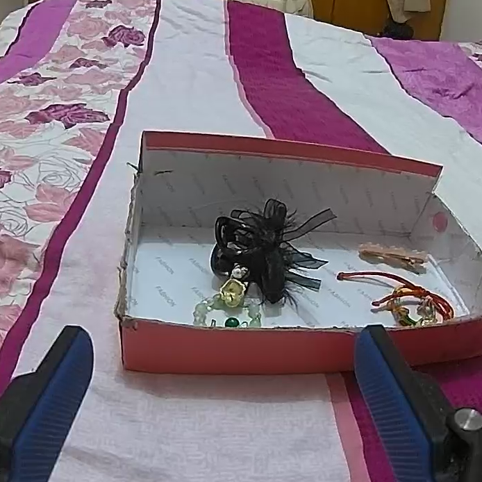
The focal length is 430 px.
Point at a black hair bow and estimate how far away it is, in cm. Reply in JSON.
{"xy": [251, 239], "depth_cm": 30.8}
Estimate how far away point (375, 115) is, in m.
0.753
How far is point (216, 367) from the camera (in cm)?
24.0
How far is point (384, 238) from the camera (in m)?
0.396
